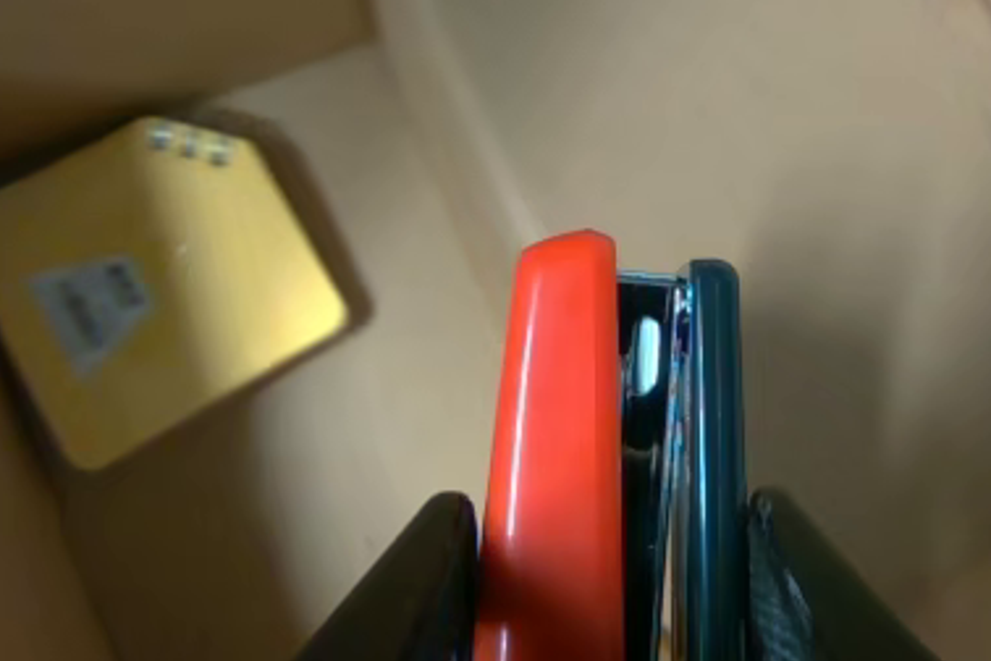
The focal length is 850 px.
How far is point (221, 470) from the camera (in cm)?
23.6
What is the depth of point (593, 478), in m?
0.083
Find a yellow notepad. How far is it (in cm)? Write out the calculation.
Location: (137, 253)
Edges: (11, 350), (282, 196)
Size in pixels = sqrt((282 - 11)**2 + (350 - 196)**2) = 312 px
Actual size ~ 8.0 cm
Distance from the camera = focal length * actual size / size in pixels = 850 * 8.0 / 312 = 21.8 cm
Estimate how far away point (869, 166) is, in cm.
18.7
